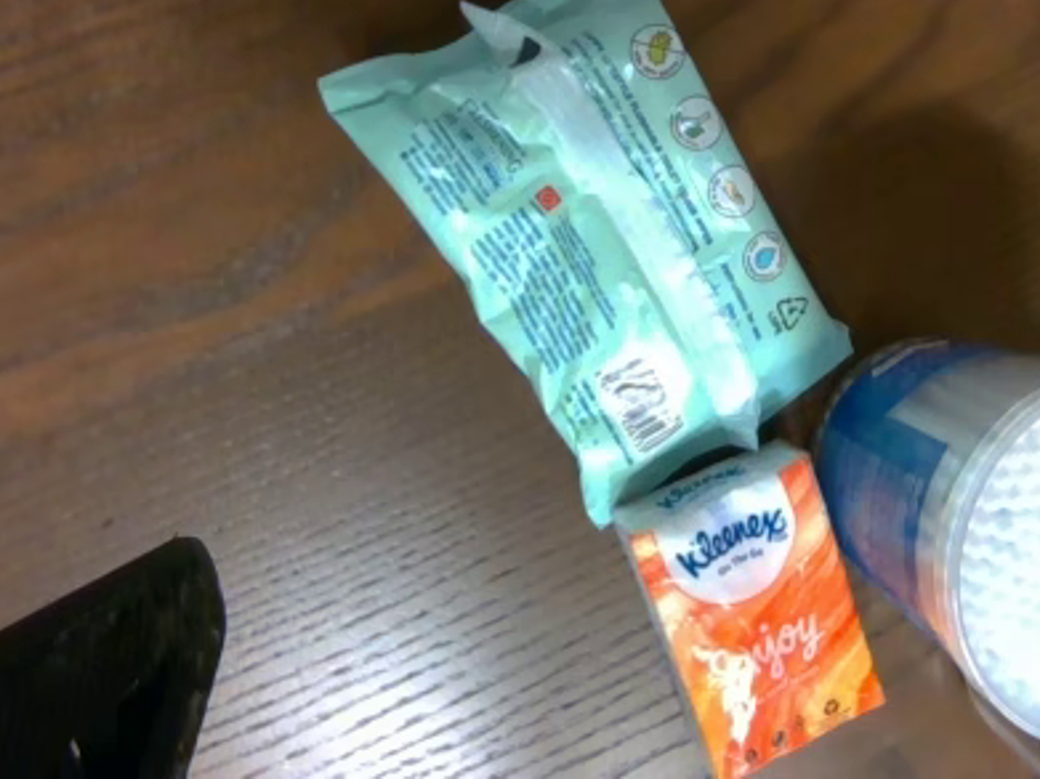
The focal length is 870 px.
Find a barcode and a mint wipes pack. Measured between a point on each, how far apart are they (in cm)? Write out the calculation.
Barcode: at (634, 392), depth: about 21.8 cm
Mint wipes pack: at (538, 131), depth: about 20.1 cm
Gap across the image: about 6.6 cm
Depth gap = 21.8 - 20.1 = 1.7 cm
Total distance = sqrt(gap across the image^2 + depth gap^2) = sqrt(6.6^2 + 1.7^2) = 6.8 cm
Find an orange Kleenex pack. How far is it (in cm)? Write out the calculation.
Location: (730, 530)
Edges: (669, 643), (845, 575)
Apparent size = sqrt((845 - 669)^2 + (643 - 575)^2) = 189 px
Actual size: about 4.9 cm
Depth = focal length * actual size / apparent size = 870 * 4.9 / 189 = 22.6 cm
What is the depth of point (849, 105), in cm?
24.3
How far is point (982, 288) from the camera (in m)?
0.255
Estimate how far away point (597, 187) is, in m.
0.206
